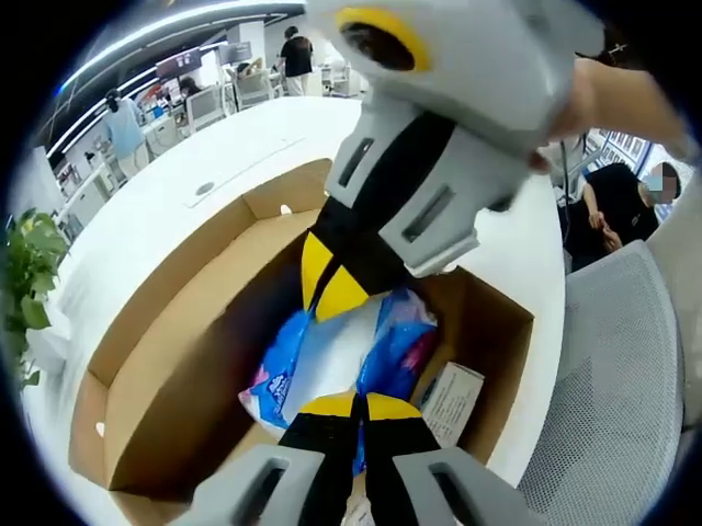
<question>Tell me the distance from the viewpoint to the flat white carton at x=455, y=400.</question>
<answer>0.111 meters.</answer>
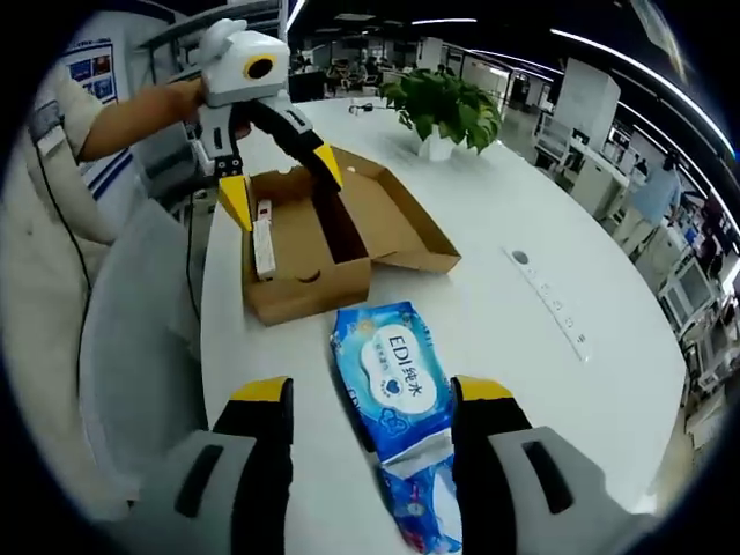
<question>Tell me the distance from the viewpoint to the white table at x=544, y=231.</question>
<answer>0.507 meters.</answer>
